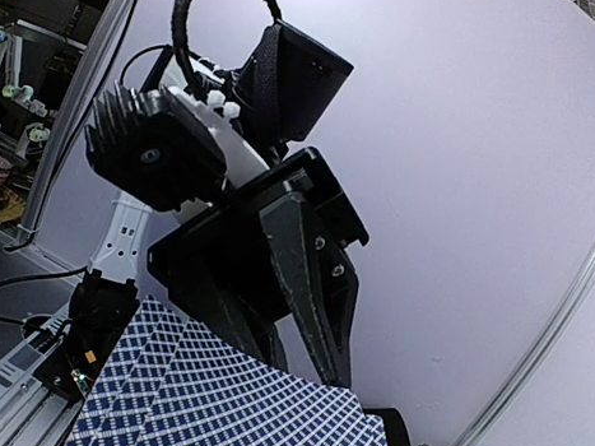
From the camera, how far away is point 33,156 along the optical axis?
3.417ft

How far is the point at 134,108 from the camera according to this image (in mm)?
130

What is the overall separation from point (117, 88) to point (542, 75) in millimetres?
798

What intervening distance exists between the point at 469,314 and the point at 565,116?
1.405ft

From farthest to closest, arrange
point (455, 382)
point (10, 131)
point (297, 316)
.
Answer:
point (10, 131)
point (455, 382)
point (297, 316)

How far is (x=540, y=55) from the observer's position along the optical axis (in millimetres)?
687

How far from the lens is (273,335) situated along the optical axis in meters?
0.210

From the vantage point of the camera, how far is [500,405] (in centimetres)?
80.4

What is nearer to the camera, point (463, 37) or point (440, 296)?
point (463, 37)

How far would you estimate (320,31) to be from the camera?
0.684m

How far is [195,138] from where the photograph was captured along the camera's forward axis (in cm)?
14.6

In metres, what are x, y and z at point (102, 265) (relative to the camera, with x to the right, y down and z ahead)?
(-0.244, 0.052, 0.504)

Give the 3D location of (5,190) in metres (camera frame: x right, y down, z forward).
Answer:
(-0.660, -0.083, 0.831)

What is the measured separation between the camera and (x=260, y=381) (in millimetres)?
115

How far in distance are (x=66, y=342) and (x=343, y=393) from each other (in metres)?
0.554

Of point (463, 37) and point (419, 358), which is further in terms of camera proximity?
point (419, 358)

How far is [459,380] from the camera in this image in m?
0.817

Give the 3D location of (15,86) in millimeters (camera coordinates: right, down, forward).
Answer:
(-820, -415, 1048)

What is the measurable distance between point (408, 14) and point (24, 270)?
80.5 cm

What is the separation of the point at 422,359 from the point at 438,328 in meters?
0.074

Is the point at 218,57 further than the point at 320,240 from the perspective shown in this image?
Yes

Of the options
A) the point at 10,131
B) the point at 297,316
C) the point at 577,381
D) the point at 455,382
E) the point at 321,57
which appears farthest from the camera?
the point at 10,131

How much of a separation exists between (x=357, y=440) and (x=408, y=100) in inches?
26.88
